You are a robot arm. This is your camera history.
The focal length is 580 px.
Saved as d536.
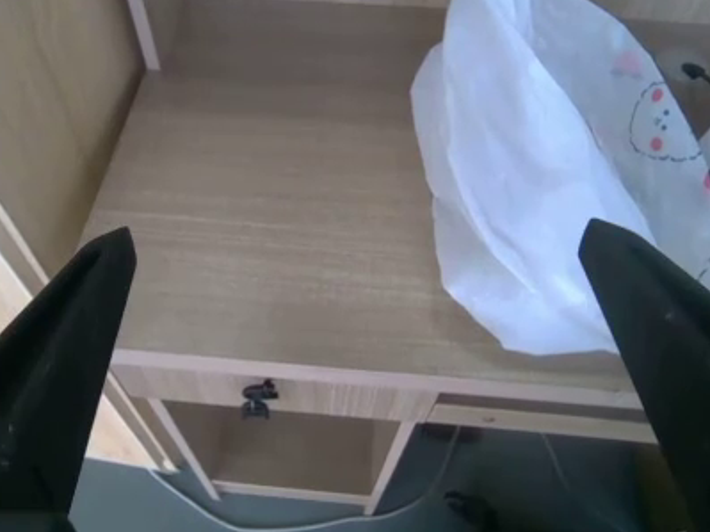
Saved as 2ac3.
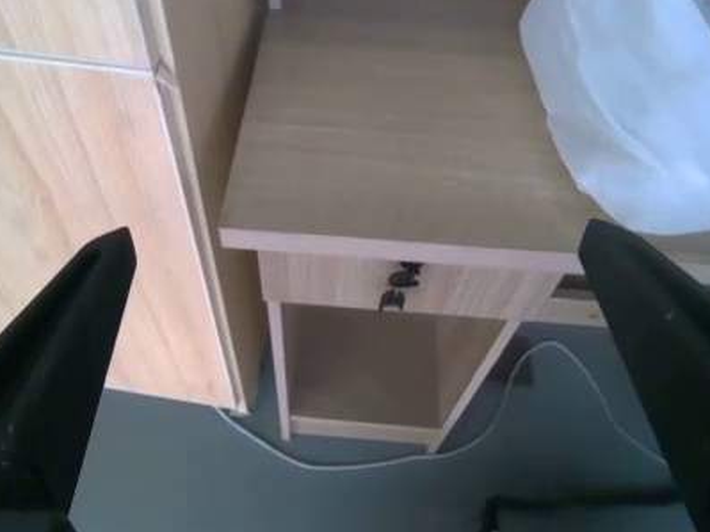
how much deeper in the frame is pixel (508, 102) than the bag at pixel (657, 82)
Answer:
That's about 4.7 inches.
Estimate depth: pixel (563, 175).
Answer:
Somewhere near 21.8 inches.
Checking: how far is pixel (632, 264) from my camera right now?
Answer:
Depth: 4.7 inches.
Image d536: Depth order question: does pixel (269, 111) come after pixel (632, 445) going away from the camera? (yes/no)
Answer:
no
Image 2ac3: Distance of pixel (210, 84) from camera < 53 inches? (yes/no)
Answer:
yes
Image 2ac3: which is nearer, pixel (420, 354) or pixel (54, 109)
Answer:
The nearer one is pixel (54, 109).
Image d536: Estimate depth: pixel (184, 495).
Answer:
The camera is 40.1 inches from pixel (184, 495).
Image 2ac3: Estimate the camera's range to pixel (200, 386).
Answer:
About 37.5 inches.
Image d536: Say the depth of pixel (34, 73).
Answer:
It's 16.9 inches away.
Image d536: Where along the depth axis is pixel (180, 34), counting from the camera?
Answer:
About 25.1 inches from the camera.
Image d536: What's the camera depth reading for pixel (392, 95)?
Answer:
Depth: 23.9 inches.
